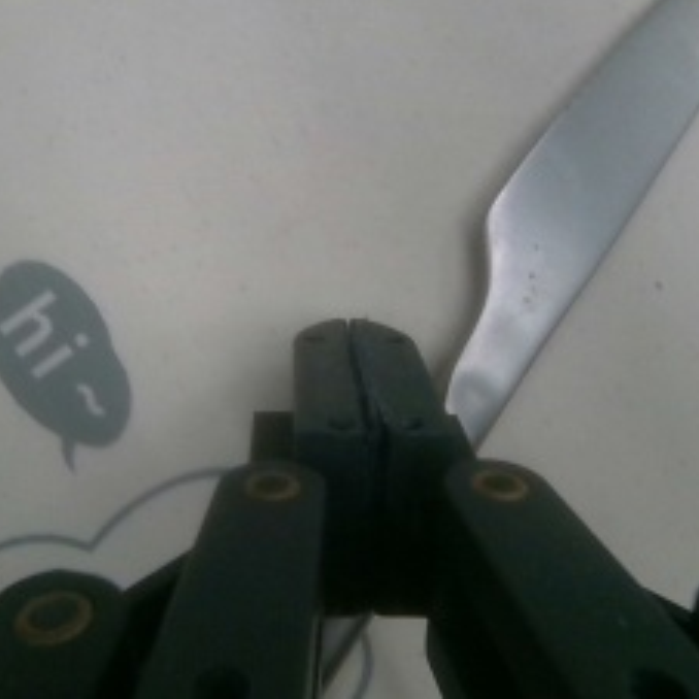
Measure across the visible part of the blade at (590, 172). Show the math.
True size ~ 2.1 cm
Endpoints: (539, 139), (635, 202)
Size in the image = sqrt((635 - 539)**2 + (202 - 139)**2) = 115 px
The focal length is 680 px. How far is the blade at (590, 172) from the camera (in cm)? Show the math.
Depth = focal length * true size / size in the image = 680 * 2.1 / 115 = 12.4 cm
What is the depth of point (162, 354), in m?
0.11
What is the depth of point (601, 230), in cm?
11.9
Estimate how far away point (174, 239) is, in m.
0.11
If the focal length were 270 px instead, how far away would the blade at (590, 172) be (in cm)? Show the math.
Depth = focal length * true size / size in the image = 270 * 2.1 / 115 = 4.9 cm
